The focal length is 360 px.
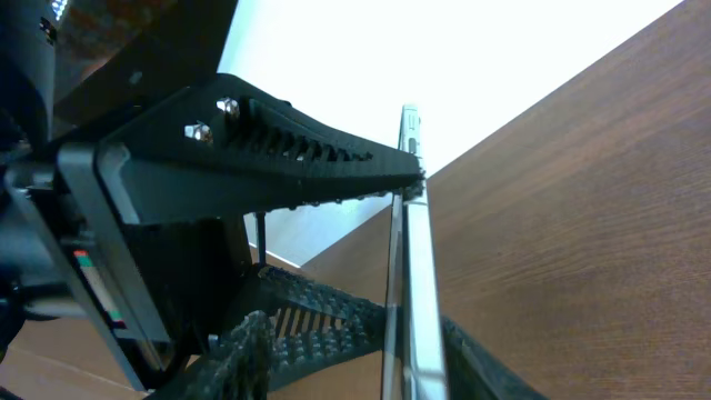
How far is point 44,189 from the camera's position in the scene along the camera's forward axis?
0.277ft

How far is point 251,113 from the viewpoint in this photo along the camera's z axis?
0.12m

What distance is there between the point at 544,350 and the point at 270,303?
0.23m

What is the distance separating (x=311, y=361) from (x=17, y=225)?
106 mm

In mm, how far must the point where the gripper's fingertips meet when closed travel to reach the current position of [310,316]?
66

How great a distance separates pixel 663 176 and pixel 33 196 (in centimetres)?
36.4

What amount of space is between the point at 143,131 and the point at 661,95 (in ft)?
1.30

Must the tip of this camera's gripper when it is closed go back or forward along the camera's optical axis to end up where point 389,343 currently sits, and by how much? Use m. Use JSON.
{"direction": "forward", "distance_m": 0.047}

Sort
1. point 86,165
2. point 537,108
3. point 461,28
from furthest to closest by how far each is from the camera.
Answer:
point 537,108
point 461,28
point 86,165

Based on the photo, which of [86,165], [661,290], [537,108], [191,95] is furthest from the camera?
[537,108]

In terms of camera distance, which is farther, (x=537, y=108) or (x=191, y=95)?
(x=537, y=108)

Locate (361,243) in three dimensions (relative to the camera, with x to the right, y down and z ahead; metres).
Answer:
(0.019, 0.091, 0.730)

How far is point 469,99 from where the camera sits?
0.48 metres

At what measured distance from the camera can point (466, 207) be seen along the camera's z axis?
0.48m

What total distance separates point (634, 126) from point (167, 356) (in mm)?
387

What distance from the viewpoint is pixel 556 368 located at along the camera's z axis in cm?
26.5

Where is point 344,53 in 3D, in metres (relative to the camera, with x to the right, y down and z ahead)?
(-0.010, -0.195, 0.486)

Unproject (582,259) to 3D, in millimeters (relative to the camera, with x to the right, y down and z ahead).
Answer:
(189, 50, 293)

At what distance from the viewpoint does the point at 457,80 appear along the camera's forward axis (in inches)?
18.45

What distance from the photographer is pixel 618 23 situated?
1.213ft

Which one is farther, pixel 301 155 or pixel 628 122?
pixel 628 122

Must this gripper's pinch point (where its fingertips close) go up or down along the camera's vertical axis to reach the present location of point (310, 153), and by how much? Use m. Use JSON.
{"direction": "up", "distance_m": 0.048}

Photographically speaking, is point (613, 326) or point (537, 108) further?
point (537, 108)

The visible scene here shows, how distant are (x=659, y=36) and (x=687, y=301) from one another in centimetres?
27.0

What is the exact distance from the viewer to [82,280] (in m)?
0.10

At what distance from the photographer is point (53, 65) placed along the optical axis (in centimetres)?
15.4

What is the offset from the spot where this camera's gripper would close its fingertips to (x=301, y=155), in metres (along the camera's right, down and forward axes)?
(-0.015, -0.048, 0.011)
